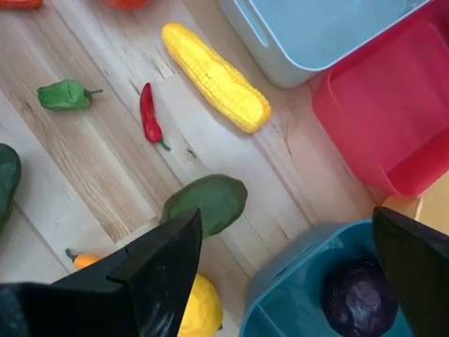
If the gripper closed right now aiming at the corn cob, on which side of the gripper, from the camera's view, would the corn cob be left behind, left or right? left
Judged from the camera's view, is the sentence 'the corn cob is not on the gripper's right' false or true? true
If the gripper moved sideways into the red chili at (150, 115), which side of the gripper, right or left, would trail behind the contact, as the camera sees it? right
